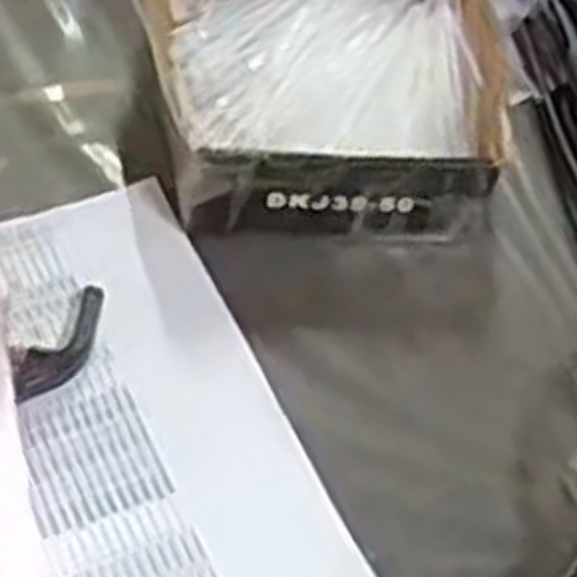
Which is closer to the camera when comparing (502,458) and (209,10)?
(502,458)

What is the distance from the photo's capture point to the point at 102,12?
2.723 ft

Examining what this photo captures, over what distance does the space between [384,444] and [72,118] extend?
0.275m

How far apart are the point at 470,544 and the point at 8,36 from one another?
0.426 m

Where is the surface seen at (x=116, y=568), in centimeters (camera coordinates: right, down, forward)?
(-7.9, 12.9, 60.0)

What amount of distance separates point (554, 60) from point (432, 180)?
0.522ft

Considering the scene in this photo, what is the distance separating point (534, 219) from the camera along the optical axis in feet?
2.493

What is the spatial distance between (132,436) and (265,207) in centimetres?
15.4

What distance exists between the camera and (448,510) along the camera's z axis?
63.5 cm

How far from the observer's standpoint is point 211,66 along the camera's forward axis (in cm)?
77.2

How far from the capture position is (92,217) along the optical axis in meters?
0.726

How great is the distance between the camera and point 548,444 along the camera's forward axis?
67.1 cm

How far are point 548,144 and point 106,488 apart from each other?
34.4 cm

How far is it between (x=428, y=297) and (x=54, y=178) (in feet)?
0.726

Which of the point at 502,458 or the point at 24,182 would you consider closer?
the point at 502,458

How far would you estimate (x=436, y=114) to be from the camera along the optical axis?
29.98 inches

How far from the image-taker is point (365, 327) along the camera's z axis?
0.700 m

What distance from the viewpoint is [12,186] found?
73.7cm

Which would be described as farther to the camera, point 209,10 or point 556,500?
point 209,10

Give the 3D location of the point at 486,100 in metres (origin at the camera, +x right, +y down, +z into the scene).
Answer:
(0.114, -0.109, 0.762)

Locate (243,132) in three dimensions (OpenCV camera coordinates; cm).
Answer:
(-2.6, -8.9, 74.4)
